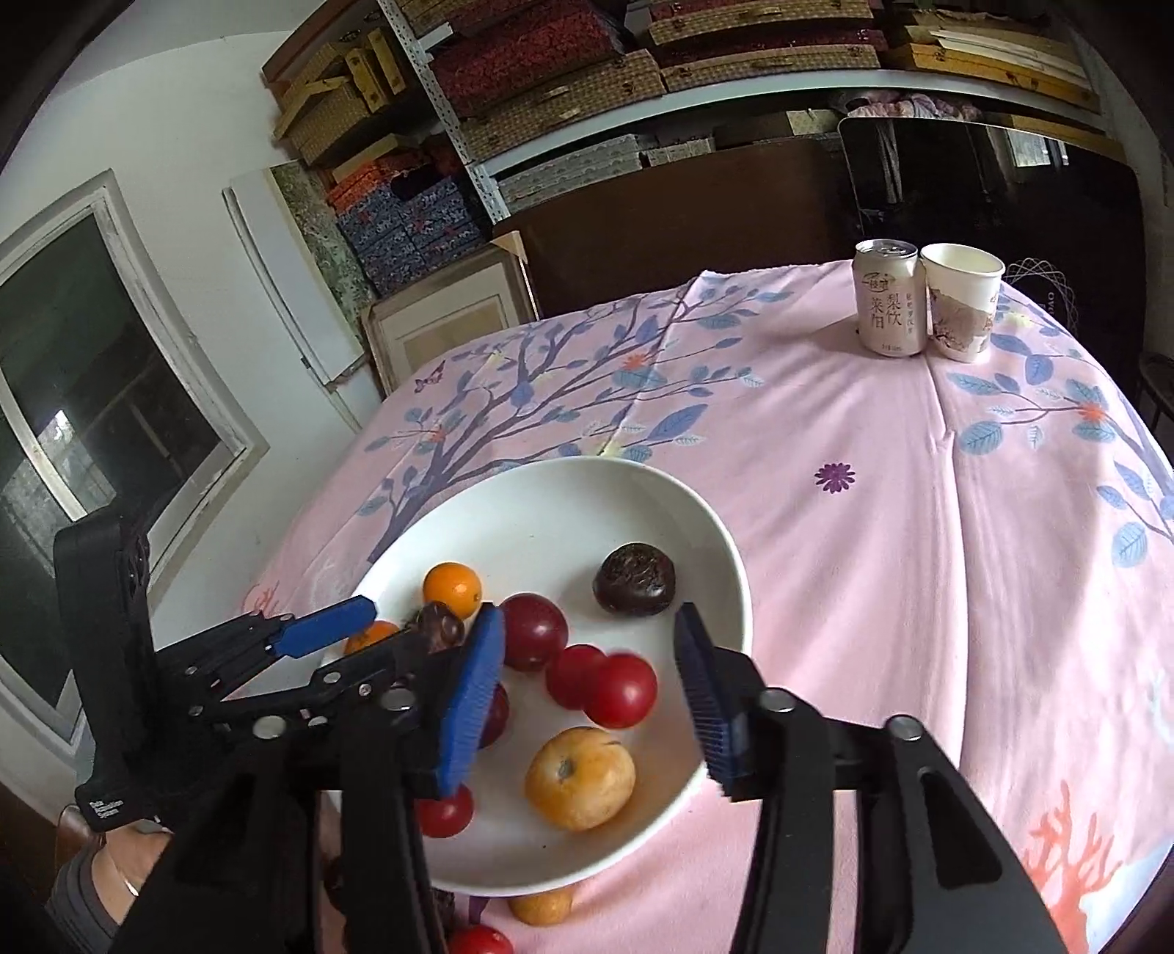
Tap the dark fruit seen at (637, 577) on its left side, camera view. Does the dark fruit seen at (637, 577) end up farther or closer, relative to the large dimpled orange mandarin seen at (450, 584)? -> Farther
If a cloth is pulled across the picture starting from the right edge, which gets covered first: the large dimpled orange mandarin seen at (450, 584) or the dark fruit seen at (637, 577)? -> The dark fruit
